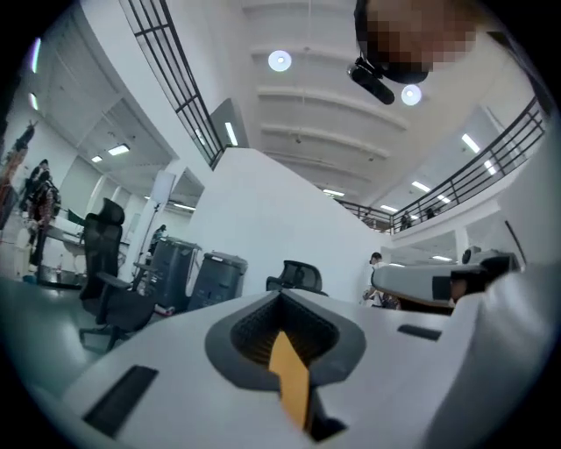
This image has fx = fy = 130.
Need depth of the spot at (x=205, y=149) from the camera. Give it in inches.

108.4 in

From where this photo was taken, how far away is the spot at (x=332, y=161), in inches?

245.0 in

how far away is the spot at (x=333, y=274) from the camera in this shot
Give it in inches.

91.1 in

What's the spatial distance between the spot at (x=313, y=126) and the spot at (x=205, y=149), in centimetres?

448.2 cm

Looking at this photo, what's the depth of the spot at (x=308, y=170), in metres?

7.126 m

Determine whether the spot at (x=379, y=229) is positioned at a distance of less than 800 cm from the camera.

yes

